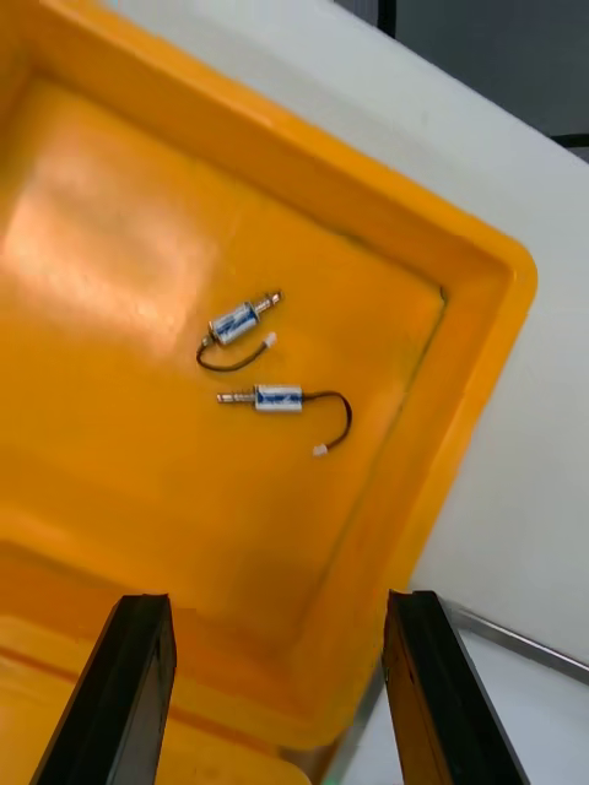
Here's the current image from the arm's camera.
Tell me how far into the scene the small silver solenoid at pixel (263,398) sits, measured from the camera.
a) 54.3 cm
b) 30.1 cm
b
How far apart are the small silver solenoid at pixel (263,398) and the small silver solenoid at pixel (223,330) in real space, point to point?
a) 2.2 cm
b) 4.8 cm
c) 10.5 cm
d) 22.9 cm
b
